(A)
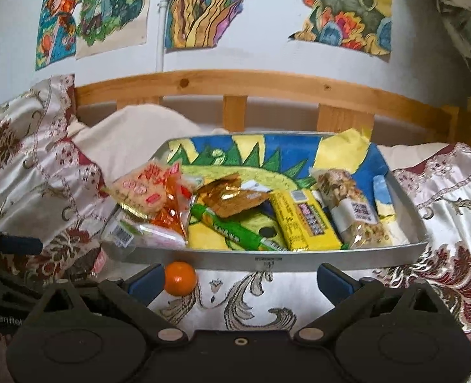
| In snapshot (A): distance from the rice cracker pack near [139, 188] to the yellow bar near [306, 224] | 19.1 centimetres |
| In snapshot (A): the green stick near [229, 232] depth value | 24.9 centimetres |
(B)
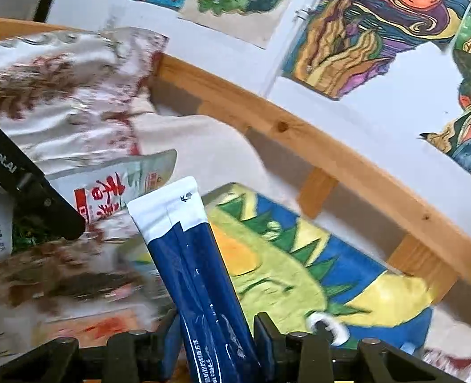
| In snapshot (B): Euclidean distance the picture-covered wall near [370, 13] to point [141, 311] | 60.7 centimetres |
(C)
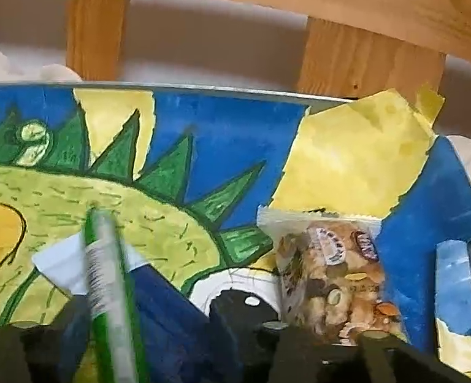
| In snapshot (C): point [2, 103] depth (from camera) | 27.9 centimetres |
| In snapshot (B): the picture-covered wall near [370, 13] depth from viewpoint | 51.8 centimetres |
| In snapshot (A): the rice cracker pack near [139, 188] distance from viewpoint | 26.9 centimetres |
